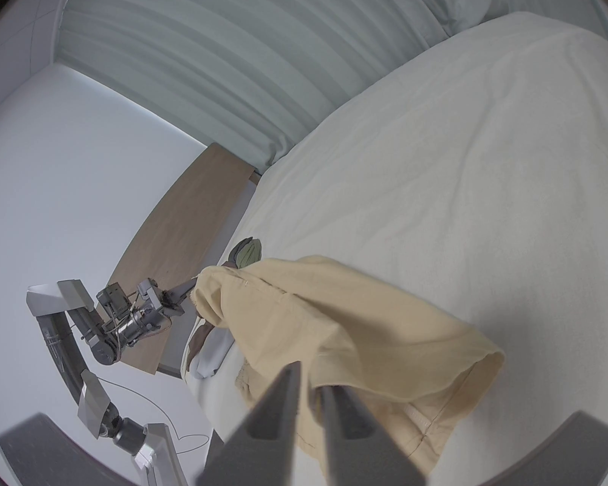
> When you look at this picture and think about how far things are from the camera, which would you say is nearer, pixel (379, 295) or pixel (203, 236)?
That's pixel (379, 295).
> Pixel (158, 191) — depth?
1067 mm, roughly.
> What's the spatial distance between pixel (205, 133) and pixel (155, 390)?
approx 1624 mm
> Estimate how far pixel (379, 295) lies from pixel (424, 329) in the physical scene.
About 54 mm apart.
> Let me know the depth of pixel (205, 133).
That's 1240 mm.
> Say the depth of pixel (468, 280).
I'd say 151 mm.
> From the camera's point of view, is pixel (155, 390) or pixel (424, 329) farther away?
Pixel (155, 390) is further away.
